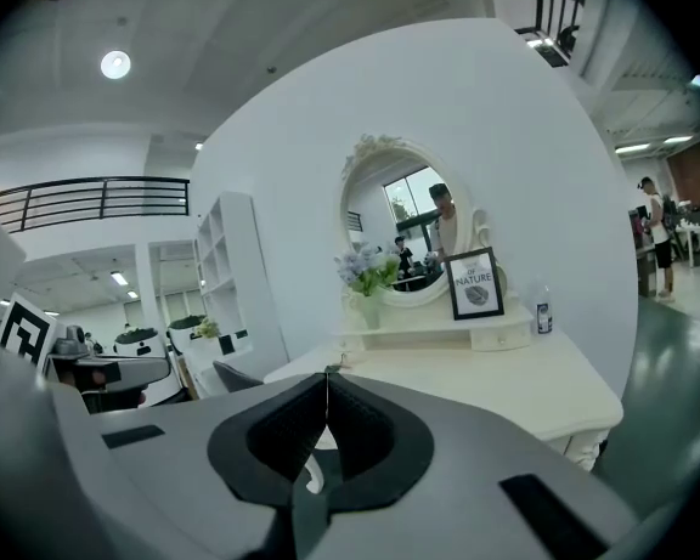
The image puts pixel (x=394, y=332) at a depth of 0.627 m.
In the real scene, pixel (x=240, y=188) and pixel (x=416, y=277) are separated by 1.538 m, point to point.
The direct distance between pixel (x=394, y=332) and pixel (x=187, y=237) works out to 3.444 m.
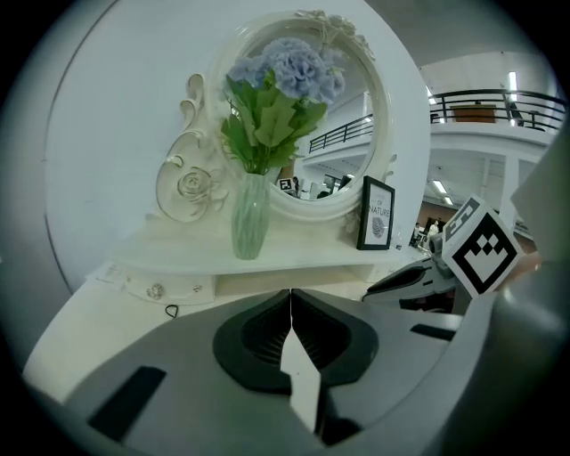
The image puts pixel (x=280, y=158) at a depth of 0.176 m.
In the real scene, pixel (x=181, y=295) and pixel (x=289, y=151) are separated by 0.275 m, point to point.
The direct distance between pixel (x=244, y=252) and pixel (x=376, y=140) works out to 0.516 m.
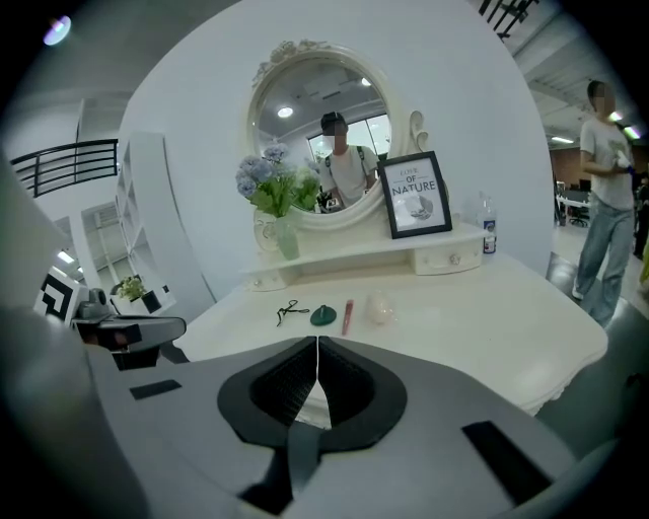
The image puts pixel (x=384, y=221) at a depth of 0.427 m.
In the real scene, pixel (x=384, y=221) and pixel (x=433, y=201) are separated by 0.146 m, point to point.
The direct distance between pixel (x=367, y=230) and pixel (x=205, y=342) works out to 0.548 m.
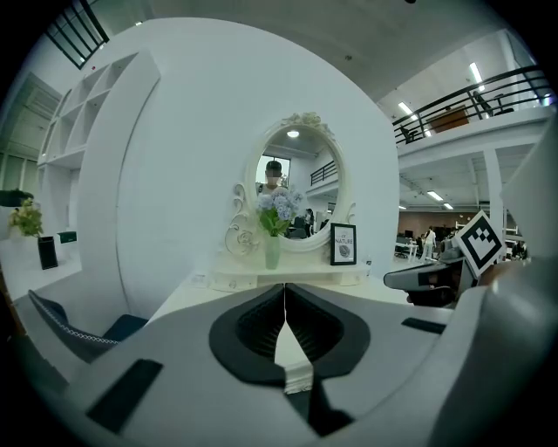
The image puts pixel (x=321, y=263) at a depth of 0.620 m.
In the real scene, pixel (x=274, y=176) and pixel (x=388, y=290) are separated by 0.786 m, point to point.
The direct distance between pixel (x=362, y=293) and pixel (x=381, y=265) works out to 0.534 m.
